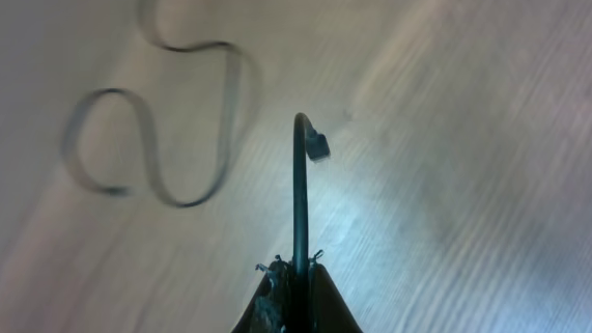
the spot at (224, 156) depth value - 458 mm
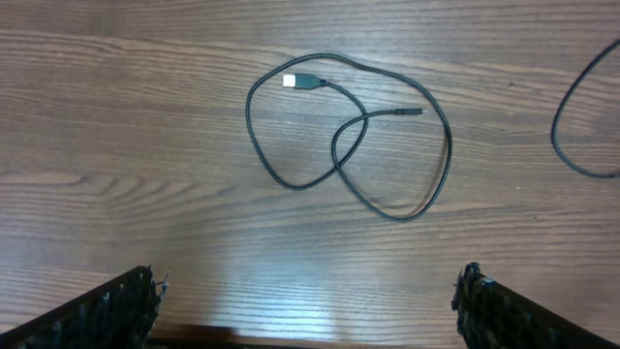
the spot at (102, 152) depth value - 371 mm
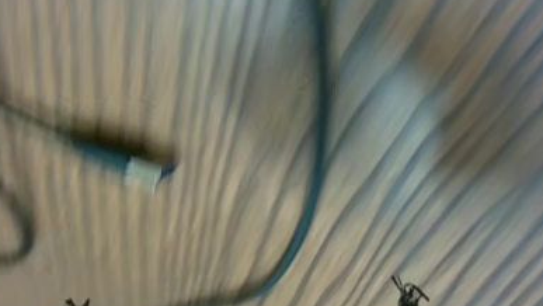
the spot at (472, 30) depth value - 104 mm
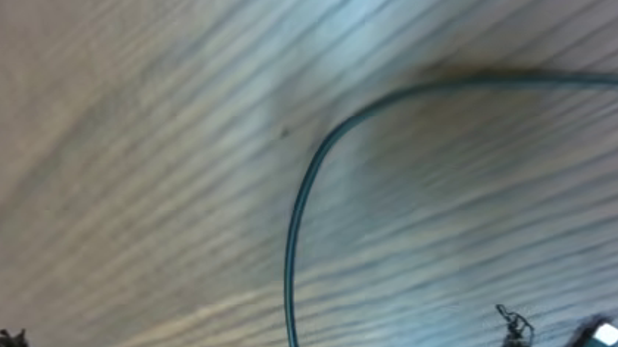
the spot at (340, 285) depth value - 227 mm
